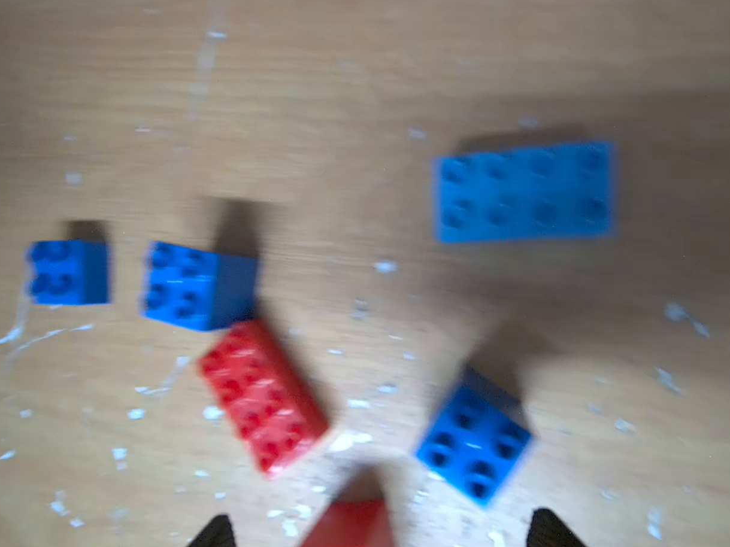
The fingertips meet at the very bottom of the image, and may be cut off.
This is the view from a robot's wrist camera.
How far is the dark blue brick at pixel 526,192 in front of your fingers, counting only the direction they point?
A) 54 mm
B) 90 mm
B)
In the wrist camera image, does the gripper need to move up or down to point straight at the dark blue brick at pixel 526,192?
A) up
B) down
A)
left or right for the dark blue brick at pixel 526,192
A) right
B) left
A)
